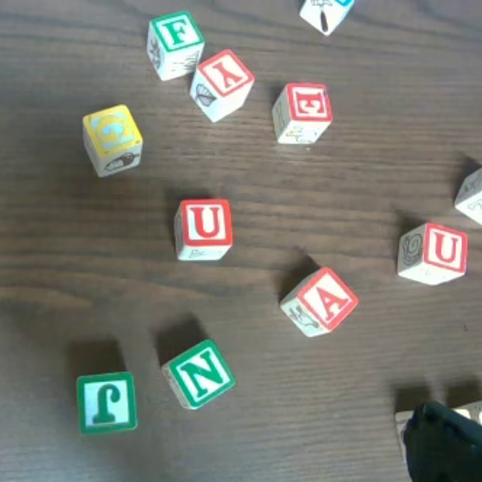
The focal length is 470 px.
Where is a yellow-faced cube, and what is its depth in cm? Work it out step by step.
Position in the image: (112, 131)
Opposite edges: (103, 110), (122, 169)
Size in pixels = sqrt((122 - 103)^2 + (169 - 110)^2) = 62 px
Physical size ≈ 3.9 cm
Depth = focal length * physical size / size in pixels = 470 * 3.9 / 62 = 29.6 cm
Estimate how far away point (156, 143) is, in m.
0.333
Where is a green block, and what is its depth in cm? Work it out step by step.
Position in the image: (105, 389)
Opposite edges: (104, 375), (109, 431)
Size in pixels = sqrt((109 - 104)^2 + (431 - 375)^2) = 56 px
Physical size ≈ 2.9 cm
Depth = focal length * physical size / size in pixels = 470 * 2.9 / 56 = 24.3 cm
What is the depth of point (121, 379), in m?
0.255
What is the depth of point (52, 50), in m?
0.343
